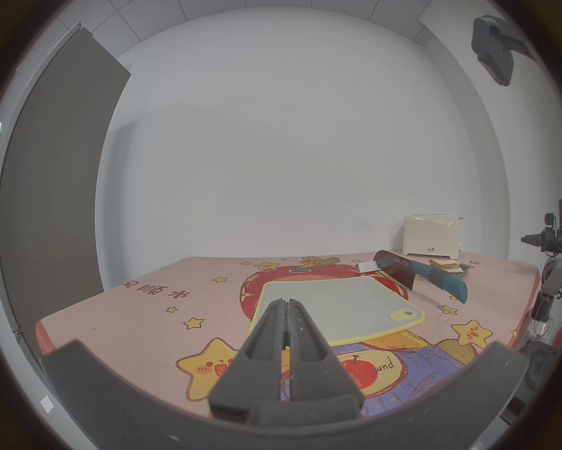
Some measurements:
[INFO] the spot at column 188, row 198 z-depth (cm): 59.0
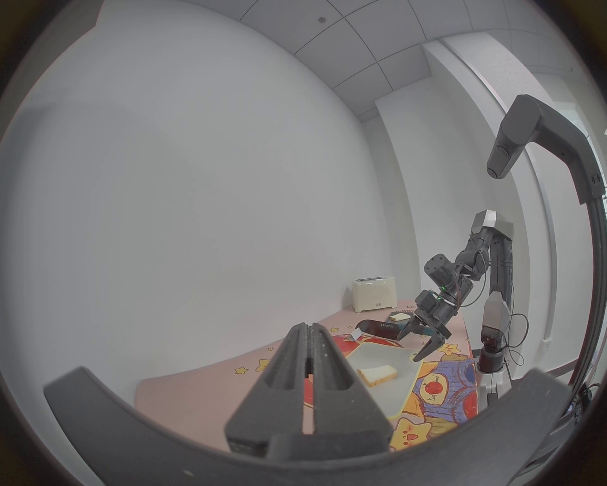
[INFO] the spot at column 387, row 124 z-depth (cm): 163.1
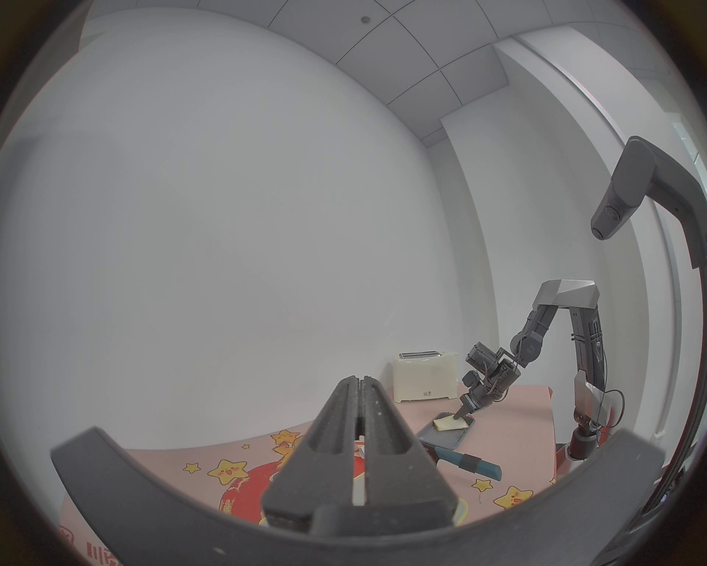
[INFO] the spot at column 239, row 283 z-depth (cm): 44.4
